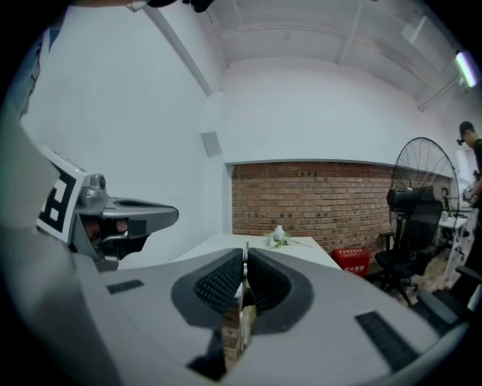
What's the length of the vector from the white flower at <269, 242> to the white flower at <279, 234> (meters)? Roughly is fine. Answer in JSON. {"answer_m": 0.08}
